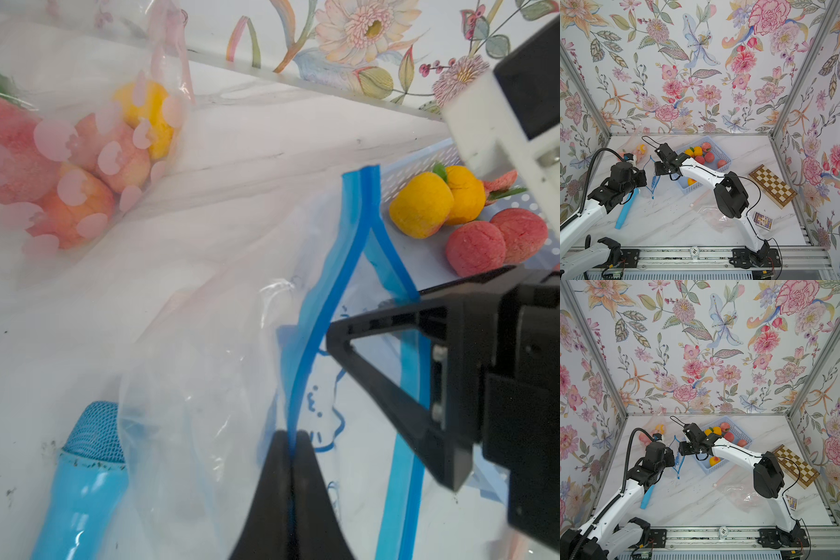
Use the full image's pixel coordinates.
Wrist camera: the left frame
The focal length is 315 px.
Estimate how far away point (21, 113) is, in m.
0.181
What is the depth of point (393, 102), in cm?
51.1
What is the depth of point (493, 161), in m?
0.105
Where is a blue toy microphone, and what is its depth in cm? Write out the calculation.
Pixel: (84, 466)
Edges: (54, 476), (123, 495)
Apparent size = √((123 − 54)² + (495 − 476)²) = 72 px
Real size ≈ 3.9 cm
Distance from the camera = focal length × real size / apparent size = 315 × 3.9 / 72 = 17.1 cm
